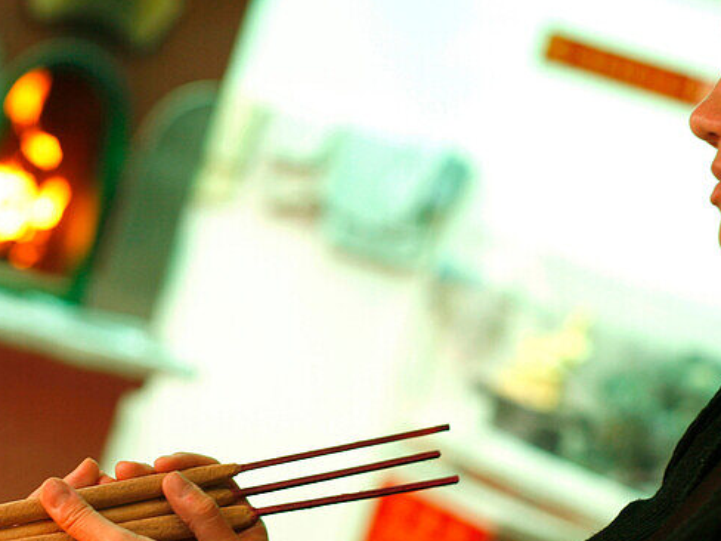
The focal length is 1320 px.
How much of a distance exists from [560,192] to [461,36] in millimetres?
965

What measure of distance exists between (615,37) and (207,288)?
97.4 inches

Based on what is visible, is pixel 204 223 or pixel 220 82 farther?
pixel 204 223

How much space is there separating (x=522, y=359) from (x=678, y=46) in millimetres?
1747

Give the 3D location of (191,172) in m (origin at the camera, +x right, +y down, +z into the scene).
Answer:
(-0.65, -0.38, 5.06)

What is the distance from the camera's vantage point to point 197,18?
198 inches

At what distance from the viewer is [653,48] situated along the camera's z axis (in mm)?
6430

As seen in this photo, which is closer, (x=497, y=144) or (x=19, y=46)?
(x=19, y=46)

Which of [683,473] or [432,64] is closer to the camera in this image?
[683,473]

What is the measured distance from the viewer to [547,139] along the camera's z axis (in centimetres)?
665

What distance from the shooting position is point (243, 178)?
24.3 ft

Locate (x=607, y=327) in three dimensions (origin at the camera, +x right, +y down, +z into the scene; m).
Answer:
(1.11, 0.26, 6.15)

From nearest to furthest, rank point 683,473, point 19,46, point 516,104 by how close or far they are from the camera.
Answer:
1. point 683,473
2. point 19,46
3. point 516,104

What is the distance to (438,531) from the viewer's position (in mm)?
4558

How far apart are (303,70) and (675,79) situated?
11.3 feet

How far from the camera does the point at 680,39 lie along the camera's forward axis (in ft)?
21.0

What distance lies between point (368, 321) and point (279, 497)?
1179 millimetres

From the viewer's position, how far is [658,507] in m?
1.16

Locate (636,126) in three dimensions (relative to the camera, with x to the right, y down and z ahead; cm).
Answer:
(128, -67, 641)

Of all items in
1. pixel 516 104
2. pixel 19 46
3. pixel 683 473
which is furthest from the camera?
pixel 516 104

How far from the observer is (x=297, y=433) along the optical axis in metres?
6.88

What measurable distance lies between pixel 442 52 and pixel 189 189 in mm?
2231

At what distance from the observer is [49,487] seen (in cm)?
108
